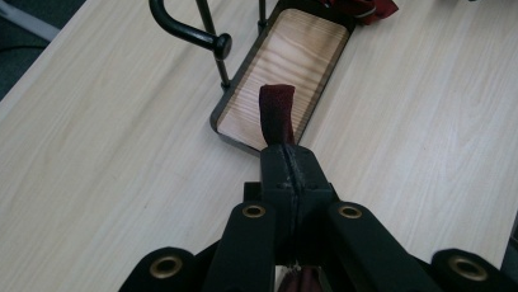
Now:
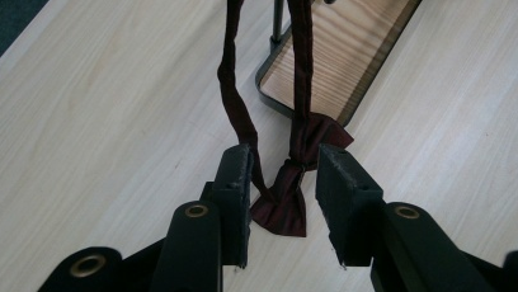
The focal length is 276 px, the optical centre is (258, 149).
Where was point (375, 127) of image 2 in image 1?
[324, 152]
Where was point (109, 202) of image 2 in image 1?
[83, 248]
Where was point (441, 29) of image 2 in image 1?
[372, 61]
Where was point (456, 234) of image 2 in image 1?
[409, 243]
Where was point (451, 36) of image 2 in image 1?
[382, 66]
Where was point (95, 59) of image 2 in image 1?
[70, 115]
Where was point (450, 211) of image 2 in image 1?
[401, 222]
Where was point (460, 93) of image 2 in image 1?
[396, 114]
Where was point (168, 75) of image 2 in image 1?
[135, 124]
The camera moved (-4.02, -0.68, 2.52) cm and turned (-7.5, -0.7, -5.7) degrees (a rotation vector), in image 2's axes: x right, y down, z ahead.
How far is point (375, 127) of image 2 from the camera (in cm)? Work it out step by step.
In image 1: (324, 152)
Lens distortion: small
With the camera's turn undone = (324, 152) rotated by (7.5, 0.7, 5.7) degrees = (329, 123)
Disparity in x = 329 - 375 = -46 px
Pixels from centre = 329 - 258 = 71 px
Depth = (focal length * move right - pixels from centre * move ahead) / disparity = (276 * (-4.02) - 71 * 2.52) / (-46) = (-1109.52 - 178.92) / (-46) = -1288.44 / (-46) = 28.0 cm
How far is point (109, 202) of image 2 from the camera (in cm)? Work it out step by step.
In image 1: (83, 248)
Lens distortion: small
With the camera's turn undone = (83, 248) rotated by (7.5, 0.7, 5.7) degrees = (86, 192)
Disparity in x = 86 - 109 = -23 px
Pixels from centre = 86 - 258 = -172 px
Depth = (focal length * move right - pixels from centre * move ahead) / disparity = (276 * (-4.02) - (-172) * 2.52) / (-23) = (-1109.52 - (-433.44)) / (-23) = -676.08 / (-23) = 29.4 cm
